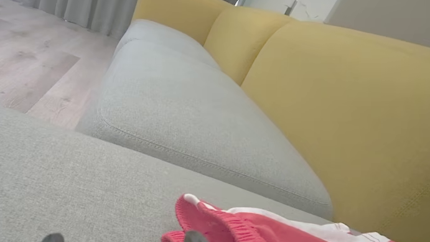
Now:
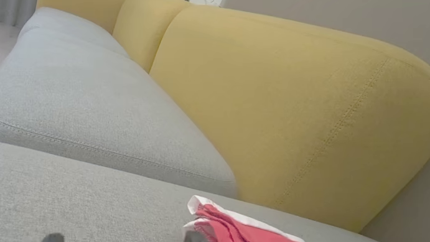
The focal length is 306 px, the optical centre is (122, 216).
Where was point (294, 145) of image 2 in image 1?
[403, 174]
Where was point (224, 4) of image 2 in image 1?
[329, 20]
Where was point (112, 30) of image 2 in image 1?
[204, 42]
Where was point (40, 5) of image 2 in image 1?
[136, 17]
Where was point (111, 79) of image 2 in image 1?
[209, 92]
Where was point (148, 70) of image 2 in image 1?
[240, 84]
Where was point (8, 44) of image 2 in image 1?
[103, 53]
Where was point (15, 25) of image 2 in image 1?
[109, 35]
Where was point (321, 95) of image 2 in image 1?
out of view
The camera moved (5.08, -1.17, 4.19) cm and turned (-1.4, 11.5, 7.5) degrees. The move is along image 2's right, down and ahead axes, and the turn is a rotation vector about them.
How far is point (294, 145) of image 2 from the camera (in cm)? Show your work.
Same point in image 1: (403, 174)
Lens distortion: too large to triangulate
Depth ≈ 61.0 cm
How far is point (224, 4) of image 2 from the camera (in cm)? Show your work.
Same point in image 1: (329, 20)
Lens distortion: too large to triangulate
Depth ≈ 155.3 cm
